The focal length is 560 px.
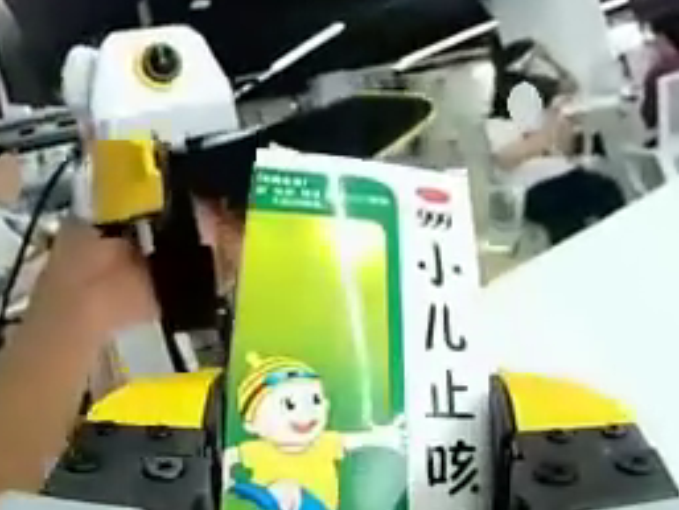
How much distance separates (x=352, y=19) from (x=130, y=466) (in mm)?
5280

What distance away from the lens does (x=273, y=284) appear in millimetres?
113

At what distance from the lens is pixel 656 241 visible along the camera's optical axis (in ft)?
2.16

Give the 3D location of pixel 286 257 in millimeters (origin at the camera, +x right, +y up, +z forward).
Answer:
(-11, -1, 116)

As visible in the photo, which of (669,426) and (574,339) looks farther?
(574,339)

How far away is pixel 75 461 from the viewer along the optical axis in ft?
0.26

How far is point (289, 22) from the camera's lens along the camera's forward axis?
4863 mm

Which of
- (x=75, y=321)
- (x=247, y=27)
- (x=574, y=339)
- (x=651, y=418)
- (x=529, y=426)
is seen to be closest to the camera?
(x=529, y=426)

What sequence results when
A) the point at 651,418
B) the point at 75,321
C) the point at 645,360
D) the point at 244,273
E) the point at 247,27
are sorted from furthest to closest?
the point at 247,27
the point at 645,360
the point at 651,418
the point at 75,321
the point at 244,273

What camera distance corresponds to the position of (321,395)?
0.10 metres

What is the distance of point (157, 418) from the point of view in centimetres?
9.2

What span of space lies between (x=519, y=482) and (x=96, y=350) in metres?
0.27

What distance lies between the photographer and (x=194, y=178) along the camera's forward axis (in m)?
0.28

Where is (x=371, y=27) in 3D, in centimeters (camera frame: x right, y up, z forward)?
(29.5, 208.4, 487.2)

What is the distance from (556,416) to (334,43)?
5.26 meters

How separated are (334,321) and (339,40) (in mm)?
5221

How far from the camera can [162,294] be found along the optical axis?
28.8 centimetres

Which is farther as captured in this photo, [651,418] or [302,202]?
[651,418]

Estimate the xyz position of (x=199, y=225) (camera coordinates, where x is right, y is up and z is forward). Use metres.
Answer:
(-0.072, 0.013, 0.283)

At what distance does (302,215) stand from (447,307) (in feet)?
0.12

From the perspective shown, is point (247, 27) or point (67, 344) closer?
point (67, 344)

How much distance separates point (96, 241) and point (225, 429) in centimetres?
22.4

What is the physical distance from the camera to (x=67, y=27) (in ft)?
2.82
